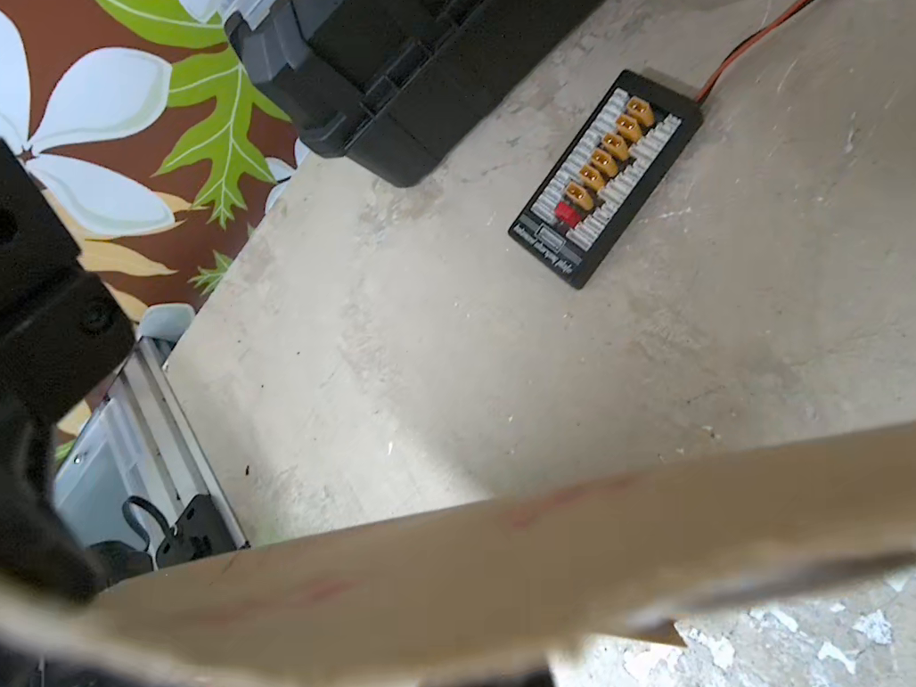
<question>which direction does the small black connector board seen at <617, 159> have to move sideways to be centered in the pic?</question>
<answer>Left</answer>
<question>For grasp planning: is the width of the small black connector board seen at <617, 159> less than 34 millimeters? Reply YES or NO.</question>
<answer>NO</answer>
